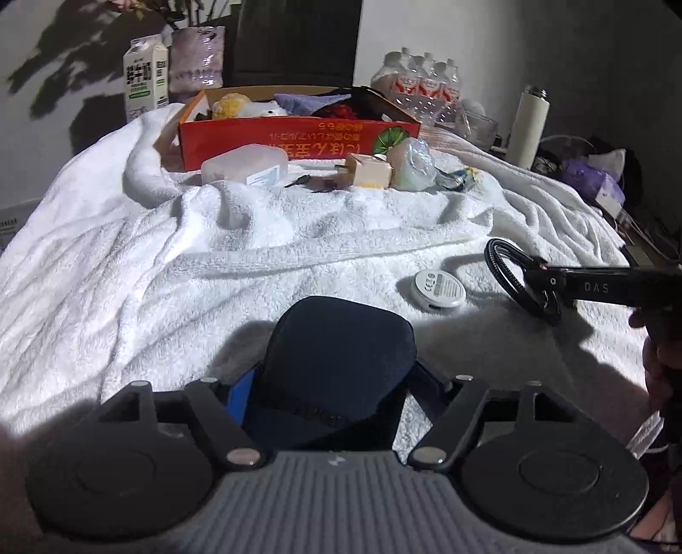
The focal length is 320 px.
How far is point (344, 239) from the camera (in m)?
0.246
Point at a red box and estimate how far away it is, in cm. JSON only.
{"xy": [298, 132], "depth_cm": 36.3}
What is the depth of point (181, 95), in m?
0.510
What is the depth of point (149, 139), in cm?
35.4
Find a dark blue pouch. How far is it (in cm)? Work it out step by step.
Position in the image: (336, 362)
Edges: (262, 361), (404, 405)
Size in pixels = sqrt((404 - 262)^2 + (405 - 361)^2) = 149 px
Actual size: about 6.1 cm
Depth = focal length * actual size / size in pixels = 320 * 6.1 / 149 = 13.1 cm
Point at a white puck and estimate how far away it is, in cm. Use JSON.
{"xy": [439, 287], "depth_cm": 21.3}
